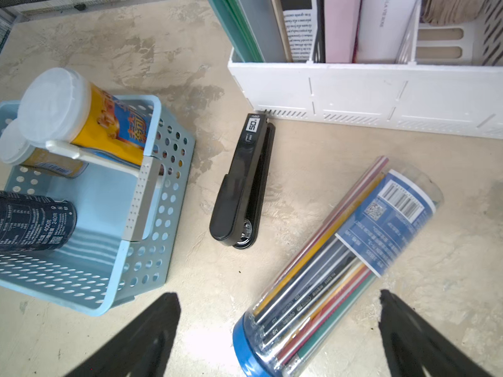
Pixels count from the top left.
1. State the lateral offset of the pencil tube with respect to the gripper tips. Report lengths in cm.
5 to the right
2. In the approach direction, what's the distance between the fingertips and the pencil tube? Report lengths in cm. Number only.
7
